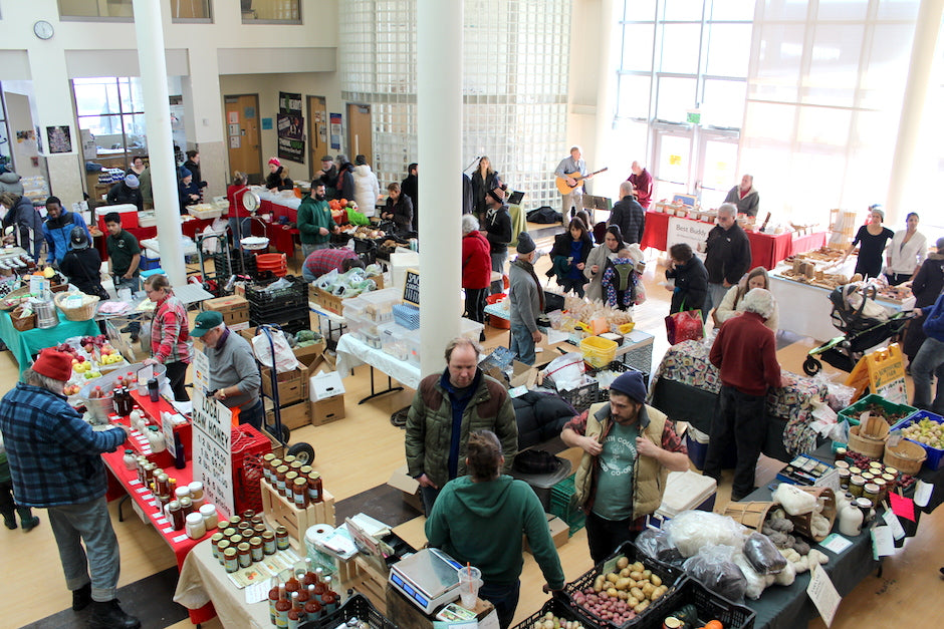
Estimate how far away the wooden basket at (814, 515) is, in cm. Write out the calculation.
Edges: (816, 487), (816, 542)
Actual size: about 33.3 cm
Size in the image = 542 - 487 = 55 px
Focal length: about 750 px
Distance = focal length * actual size / size in the image = 750 * 33.3 / 55 = 454.1 cm
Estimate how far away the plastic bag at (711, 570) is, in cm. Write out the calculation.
Edges: (686, 573), (743, 574)
Actual size: about 29.4 cm
Size in the image = sqrt((743 - 686)^2 + (574 - 573)^2) = 57 px
Distance = focal length * actual size / size in the image = 750 * 29.4 / 57 = 386.8 cm
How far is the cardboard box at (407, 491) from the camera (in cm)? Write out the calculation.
Edges: (390, 476), (424, 509)
Actual size: about 38.4 cm
Size in the image = sqrt((424 - 390)^2 + (509 - 476)^2) = 47 px
Distance = focal length * actual size / size in the image = 750 * 38.4 / 47 = 612.8 cm
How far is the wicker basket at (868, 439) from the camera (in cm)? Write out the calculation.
Edges: (879, 416), (868, 457)
Actual size: about 30.4 cm
Size in the image = sqrt((879 - 868)^2 + (457 - 416)^2) = 42 px
Distance = focal length * actual size / size in the image = 750 * 30.4 / 42 = 542.9 cm
